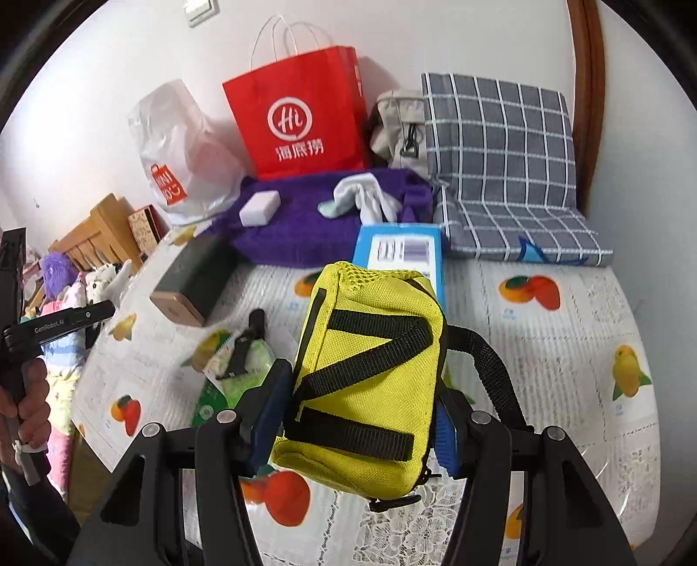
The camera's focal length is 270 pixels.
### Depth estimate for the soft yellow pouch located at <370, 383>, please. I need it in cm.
9.6 cm

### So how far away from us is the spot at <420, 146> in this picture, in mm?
389 mm

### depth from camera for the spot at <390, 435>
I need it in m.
0.086 m

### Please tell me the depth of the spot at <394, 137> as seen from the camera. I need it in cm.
40.5 cm

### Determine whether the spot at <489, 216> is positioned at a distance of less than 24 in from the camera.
yes

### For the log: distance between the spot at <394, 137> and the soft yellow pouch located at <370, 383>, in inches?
17.4 in

